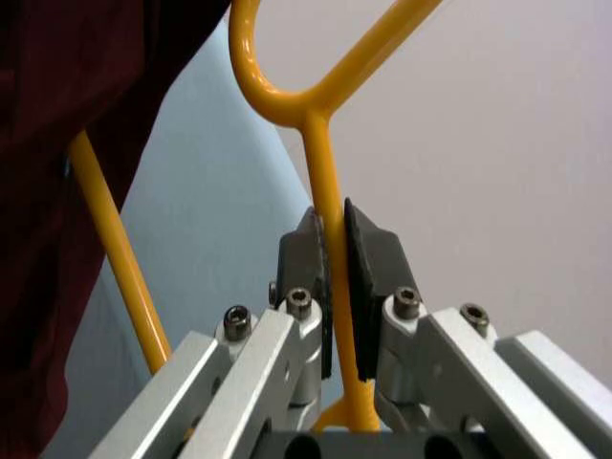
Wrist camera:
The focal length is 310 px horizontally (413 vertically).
Q: the depth at the surface at (444, 248)? I need it in mm. Roughly is fine.
A: 598 mm
Q: Calculate the distance from the surface at (428, 94) to the surface at (386, 89). I need it in mm. Roughly is fine.
A: 86 mm
Q: How much distance separates the camera from the surface at (297, 84)? I need it in mm. Roughly is fine.
A: 689 mm
Q: For this image, determine the depth of the surface at (550, 233). I need it in mm. Roughly is fine.
A: 562 mm
Q: So how far away from us is the surface at (386, 89) in this picture? I need it in mm. Roughly is fine.
A: 659 mm
Q: From this vantage point, how far off is the surface at (428, 94)? I need it in mm. Roughly is fine.
A: 639 mm
Q: The surface at (550, 233) to the surface at (301, 65), how far? I need it in mm. Roughly is fine.
A: 557 mm
